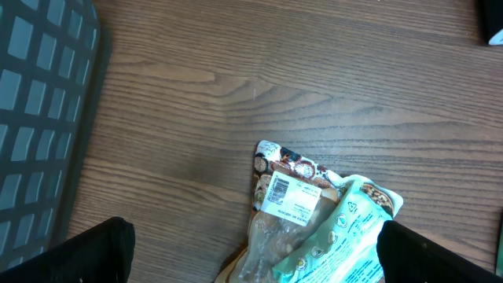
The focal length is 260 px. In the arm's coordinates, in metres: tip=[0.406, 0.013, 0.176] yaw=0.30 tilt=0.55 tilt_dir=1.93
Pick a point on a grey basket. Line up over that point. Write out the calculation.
Grey basket: at (49, 27)
Going straight down, the gripper lands at: (258, 192)
Offset right in the image ~ -0.156 m
Offset up in the image ~ 0.127 m
Image right, in the arm's axes = (cos(yaw), sin(yaw)) = (cos(0.30), sin(0.30)) = (0.955, 0.296)
Image up, in the arm's axes = (-sin(yaw), cos(yaw)) = (-0.296, 0.955)
Move = offset right * image right + offset up * image up = -0.156 * (0.955, 0.296) + 0.127 * (-0.296, 0.955) = (-0.187, 0.075) m
New position = tip + move = (0.406, 0.013) + (-0.187, 0.075) = (0.219, 0.088) m
Distance to move = sqrt((-0.187)**2 + 0.075**2) = 0.201 m
Already lined up (within 0.02 m)? 0.201 >= 0.02, so no
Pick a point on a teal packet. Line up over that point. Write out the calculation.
Teal packet: at (334, 258)
Going straight down, the gripper lands at: (258, 192)
Offset right in the image ~ 0.068 m
Offset up in the image ~ -0.055 m
Image right, in the arm's axes = (cos(yaw), sin(yaw)) = (cos(0.30), sin(0.30)) = (0.955, 0.296)
Image up, in the arm's axes = (-sin(yaw), cos(yaw)) = (-0.296, 0.955)
Move = offset right * image right + offset up * image up = 0.068 * (0.955, 0.296) + (-0.055) * (-0.296, 0.955) = (0.081, -0.032) m
New position = tip + move = (0.406, 0.013) + (0.081, -0.032) = (0.487, -0.019) m
Distance to move = sqrt(0.081**2 + (-0.032)**2) = 0.087 m
Already lined up (within 0.02 m)? 0.087 >= 0.02, so no
